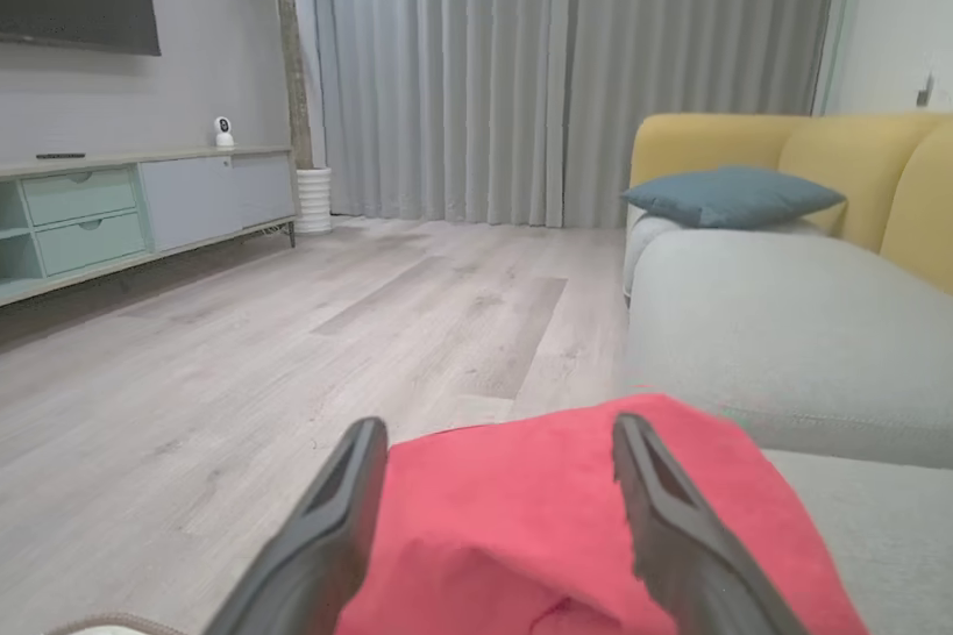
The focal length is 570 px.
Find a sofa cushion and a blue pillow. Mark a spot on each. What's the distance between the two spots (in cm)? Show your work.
Sofa cushion: pixel (791, 334), depth ≈ 74.1 cm
Blue pillow: pixel (730, 198), depth ≈ 159.4 cm
Offset across the image ≈ 53.5 cm
Depth offset = 159.4 - 74.1 = 85.3 cm
Straight-line distance = √(offset across the image² + depth offset²) = √(53.5² + 85.3²) = 100.7 cm
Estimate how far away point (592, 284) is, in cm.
238.4
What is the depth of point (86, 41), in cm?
198.7
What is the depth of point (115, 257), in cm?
192.8
